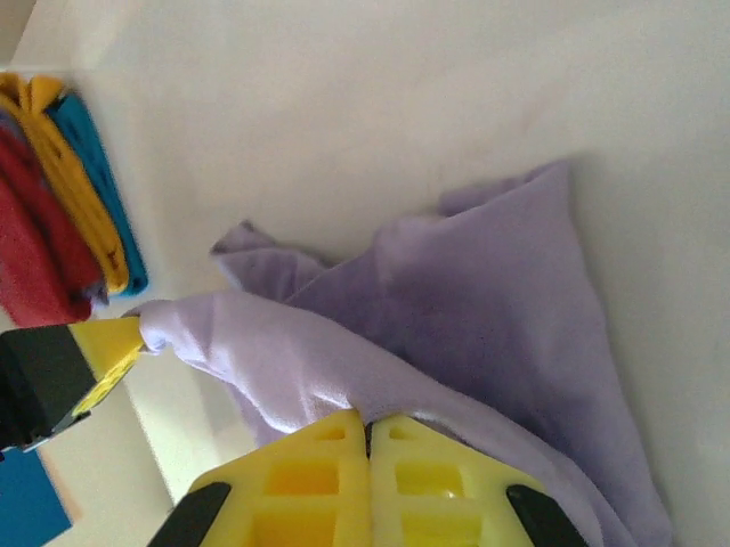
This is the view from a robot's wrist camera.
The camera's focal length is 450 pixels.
Depth reading at pixel [440, 279], in millimetres? Number only.
=> 190
Depth of pixel [128, 408] from the viewer, in millimetres? Number only.
=> 736
What's the z-distance of pixel [692, 323] from the camera, in millimetres? Number only.
=> 143
